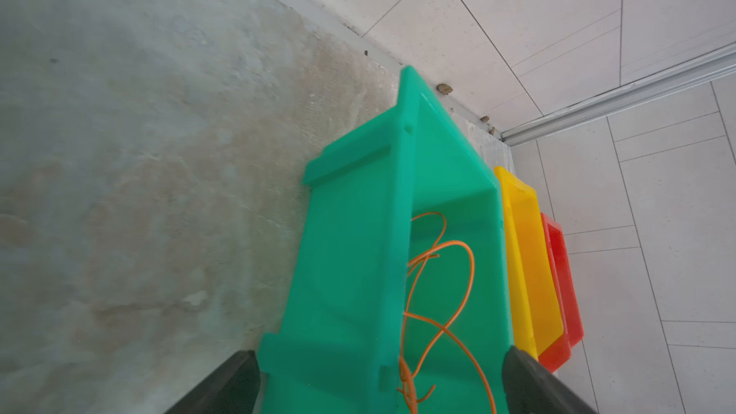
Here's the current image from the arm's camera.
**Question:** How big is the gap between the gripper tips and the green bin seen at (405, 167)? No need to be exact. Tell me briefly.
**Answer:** Close to 7 centimetres.

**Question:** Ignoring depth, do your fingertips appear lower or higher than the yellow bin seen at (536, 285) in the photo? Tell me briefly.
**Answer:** In the photo, the fingertips appear lower than the yellow bin seen at (536, 285).

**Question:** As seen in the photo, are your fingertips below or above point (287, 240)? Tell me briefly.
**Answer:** In the photo, the fingertips are below point (287, 240).

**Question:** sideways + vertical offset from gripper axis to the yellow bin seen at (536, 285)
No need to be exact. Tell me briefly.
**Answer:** It's 16 centimetres to the right and 11 centimetres down.

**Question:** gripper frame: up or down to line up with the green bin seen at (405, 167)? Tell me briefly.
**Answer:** Move the gripper up.

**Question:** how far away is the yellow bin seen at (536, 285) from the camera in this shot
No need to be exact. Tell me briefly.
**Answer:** It's roughly 28 centimetres from the lens.

